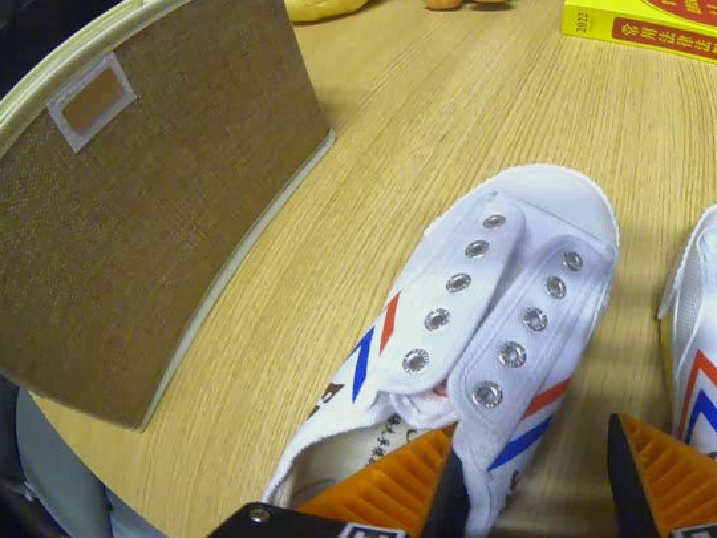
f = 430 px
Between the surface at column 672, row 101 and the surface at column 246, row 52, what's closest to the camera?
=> Closer: the surface at column 246, row 52
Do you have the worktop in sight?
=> yes
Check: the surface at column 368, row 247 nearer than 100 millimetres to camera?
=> no
